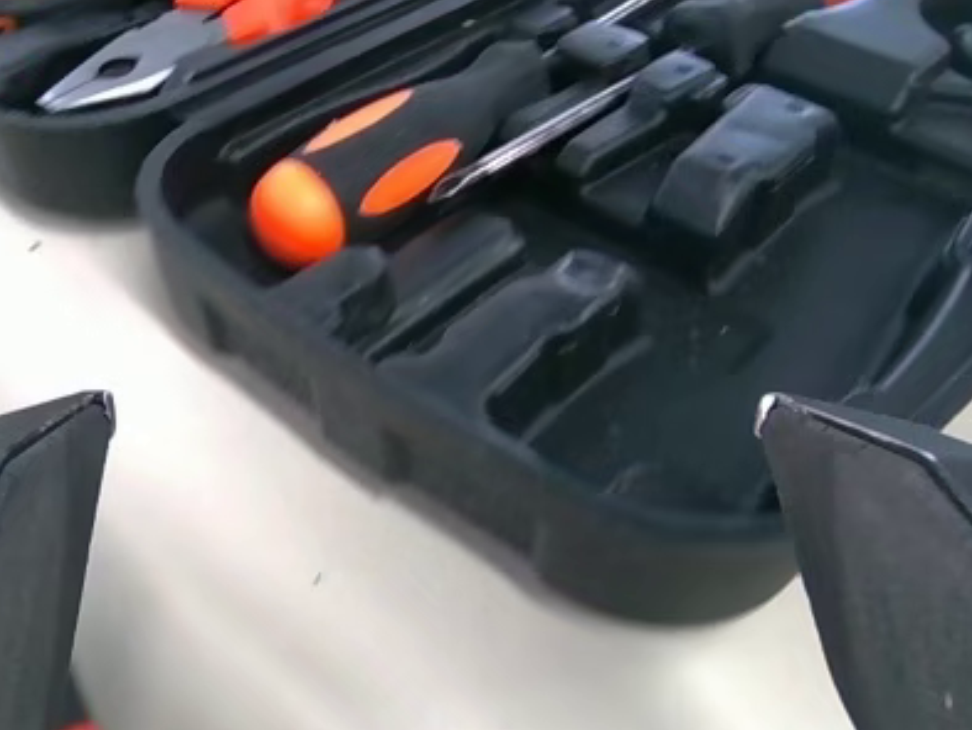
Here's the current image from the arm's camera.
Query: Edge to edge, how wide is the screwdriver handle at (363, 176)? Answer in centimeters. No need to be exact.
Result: roughly 2 centimeters
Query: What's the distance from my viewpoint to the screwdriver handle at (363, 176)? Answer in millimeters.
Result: roughly 195 millimeters
